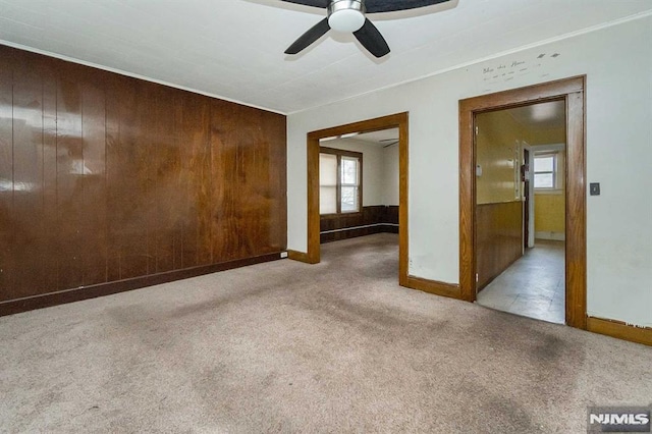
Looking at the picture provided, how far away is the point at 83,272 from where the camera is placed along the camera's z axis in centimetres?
327

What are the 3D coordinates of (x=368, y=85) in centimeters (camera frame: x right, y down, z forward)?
(56, -175, 383)

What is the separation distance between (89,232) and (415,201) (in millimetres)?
3851

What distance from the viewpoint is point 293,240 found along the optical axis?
531 cm

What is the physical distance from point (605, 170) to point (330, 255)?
13.7ft

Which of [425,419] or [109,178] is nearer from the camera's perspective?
[425,419]

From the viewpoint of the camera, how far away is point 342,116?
444cm

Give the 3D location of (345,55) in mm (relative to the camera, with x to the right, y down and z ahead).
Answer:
(207, -1682, 3012)

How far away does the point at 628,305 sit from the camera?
7.73 feet

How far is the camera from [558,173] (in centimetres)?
757

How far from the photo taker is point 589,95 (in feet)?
8.13

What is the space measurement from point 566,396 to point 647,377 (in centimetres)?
69

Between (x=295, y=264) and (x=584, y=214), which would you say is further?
(x=295, y=264)

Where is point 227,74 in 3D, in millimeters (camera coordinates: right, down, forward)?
(-1209, -1748, 3555)

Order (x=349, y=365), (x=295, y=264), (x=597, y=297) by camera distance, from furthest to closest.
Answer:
(x=295, y=264) → (x=597, y=297) → (x=349, y=365)

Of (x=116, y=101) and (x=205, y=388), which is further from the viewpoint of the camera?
(x=116, y=101)

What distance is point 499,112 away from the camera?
14.1 ft

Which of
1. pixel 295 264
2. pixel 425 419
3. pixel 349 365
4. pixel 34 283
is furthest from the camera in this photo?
pixel 295 264

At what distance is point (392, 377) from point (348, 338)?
57 cm

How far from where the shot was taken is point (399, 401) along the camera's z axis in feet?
5.31

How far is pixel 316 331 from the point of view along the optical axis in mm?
2479

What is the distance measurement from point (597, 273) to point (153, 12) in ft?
14.1

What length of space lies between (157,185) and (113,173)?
49cm
